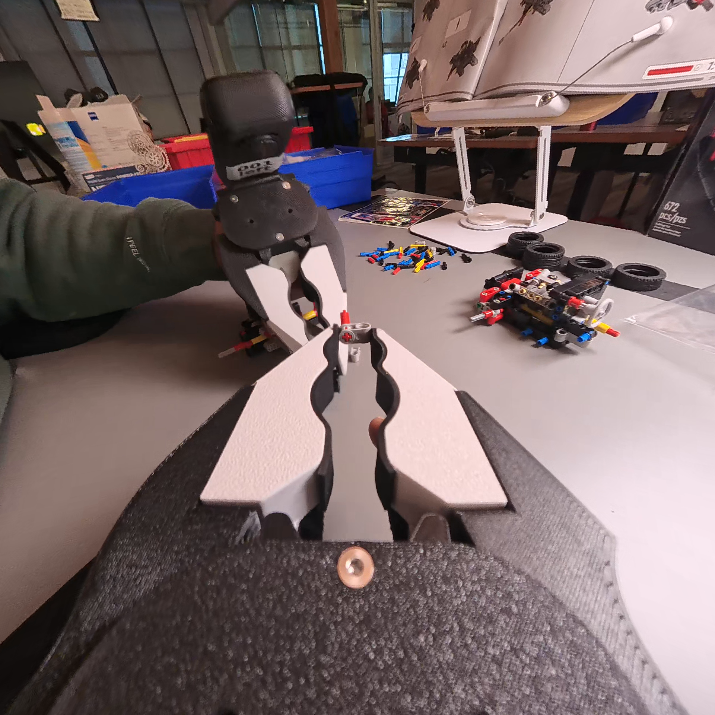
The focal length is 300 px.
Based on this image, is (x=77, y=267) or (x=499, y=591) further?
(x=77, y=267)

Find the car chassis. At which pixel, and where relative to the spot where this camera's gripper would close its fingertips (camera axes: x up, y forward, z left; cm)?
(542,305), offset (3.1, 10.9, -16.1)

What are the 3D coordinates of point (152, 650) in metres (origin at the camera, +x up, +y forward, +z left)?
(-0.040, 0.041, 0.028)

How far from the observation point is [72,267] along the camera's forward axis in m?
0.293

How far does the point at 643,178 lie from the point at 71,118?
3.247 m

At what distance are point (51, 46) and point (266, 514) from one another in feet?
26.673

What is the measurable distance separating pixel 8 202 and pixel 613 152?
75.80 inches

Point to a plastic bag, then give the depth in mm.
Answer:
(677, 313), 259 mm

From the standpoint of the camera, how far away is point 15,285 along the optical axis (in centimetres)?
29.0

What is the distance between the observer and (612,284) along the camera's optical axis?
1.099 ft

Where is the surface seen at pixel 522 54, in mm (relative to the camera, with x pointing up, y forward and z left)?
(340, 337, -186)

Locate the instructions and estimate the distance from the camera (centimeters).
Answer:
(514, 56), 34.6 centimeters

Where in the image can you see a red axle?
[345,318]

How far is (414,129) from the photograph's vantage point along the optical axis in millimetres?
4699

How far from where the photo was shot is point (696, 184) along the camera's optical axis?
14.23 inches

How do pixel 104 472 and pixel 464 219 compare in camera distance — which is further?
pixel 464 219

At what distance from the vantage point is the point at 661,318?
0.256 metres

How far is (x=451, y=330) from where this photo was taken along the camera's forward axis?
0.295 metres

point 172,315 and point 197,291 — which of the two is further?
point 197,291

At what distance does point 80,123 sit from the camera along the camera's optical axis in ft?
3.171

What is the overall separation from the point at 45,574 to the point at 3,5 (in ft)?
26.746

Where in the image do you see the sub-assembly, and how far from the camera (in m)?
[255,340], 0.284 m
